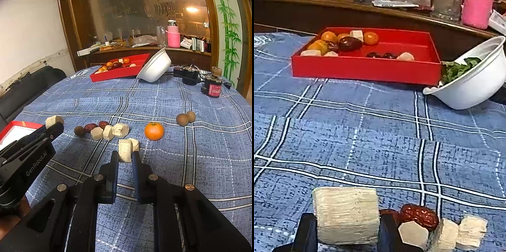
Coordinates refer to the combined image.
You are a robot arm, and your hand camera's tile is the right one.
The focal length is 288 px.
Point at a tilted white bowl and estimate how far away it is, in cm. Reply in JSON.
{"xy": [478, 76], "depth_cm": 32.5}
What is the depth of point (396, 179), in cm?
25.5
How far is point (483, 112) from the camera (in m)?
0.406
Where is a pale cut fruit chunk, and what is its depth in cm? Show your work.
Pixel: (346, 215)
Edge pixels: (314, 216), (379, 216)
Size in pixels = 379 − 314 = 65 px
True size ≈ 2.6 cm
Depth = focal length × true size ÷ size in pixels = 288 × 2.6 ÷ 65 = 11.5 cm
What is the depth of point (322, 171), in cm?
25.5
